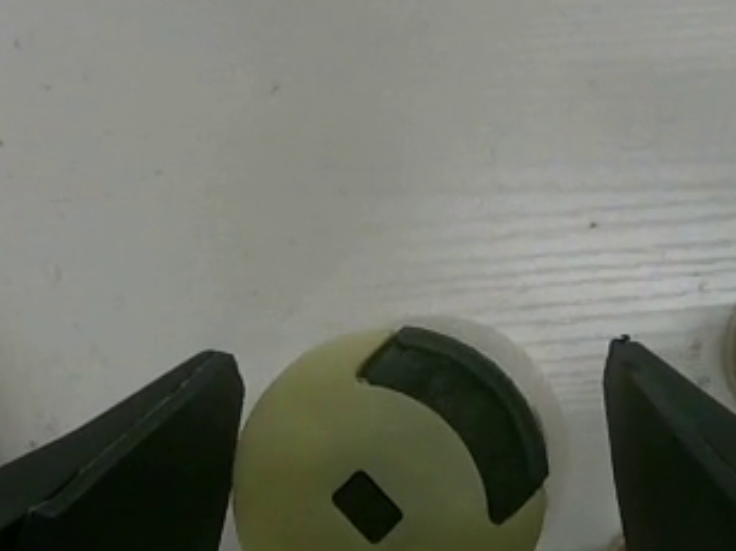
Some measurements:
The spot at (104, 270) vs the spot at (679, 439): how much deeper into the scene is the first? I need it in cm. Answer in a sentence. Compared with the spot at (679, 439), the spot at (104, 270) is farther from the lens by 16.1cm.
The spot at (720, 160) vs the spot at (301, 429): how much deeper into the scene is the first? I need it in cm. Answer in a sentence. Compared with the spot at (301, 429), the spot at (720, 160) is farther from the lens by 10.0cm.
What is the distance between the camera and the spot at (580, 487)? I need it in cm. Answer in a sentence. From where the picture was taken, the spot at (580, 487) is about 23.6cm away.
